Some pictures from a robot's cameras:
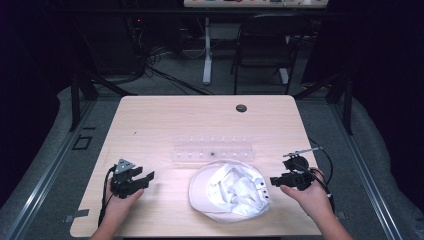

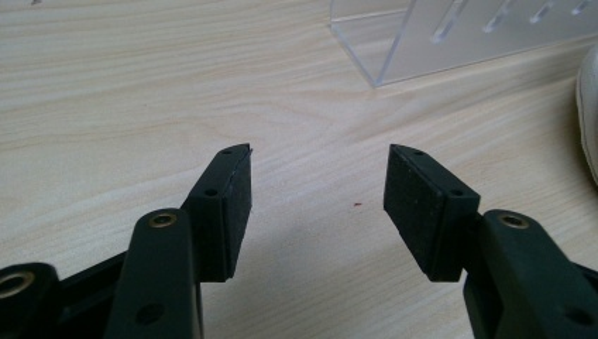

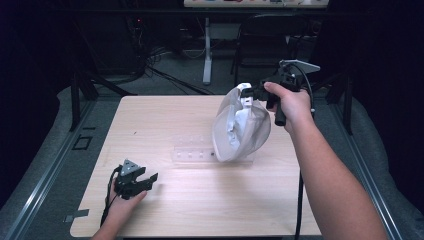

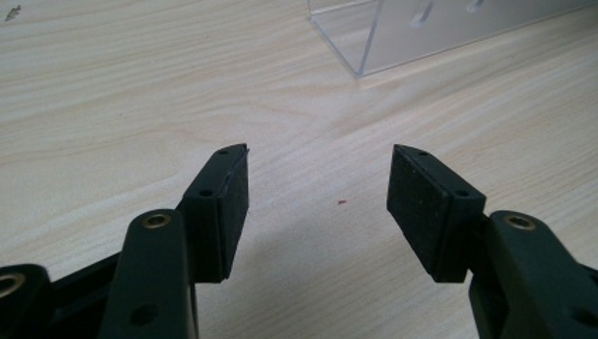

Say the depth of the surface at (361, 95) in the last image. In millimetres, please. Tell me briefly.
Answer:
176 mm, roughly.
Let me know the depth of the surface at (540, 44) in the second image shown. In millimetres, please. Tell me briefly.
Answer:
Estimated at 230 mm.
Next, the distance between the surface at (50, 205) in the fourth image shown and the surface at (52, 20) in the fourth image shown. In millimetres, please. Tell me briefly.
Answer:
135 mm or so.
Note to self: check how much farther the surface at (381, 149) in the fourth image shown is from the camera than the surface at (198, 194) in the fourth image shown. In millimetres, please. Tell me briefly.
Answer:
83 mm.
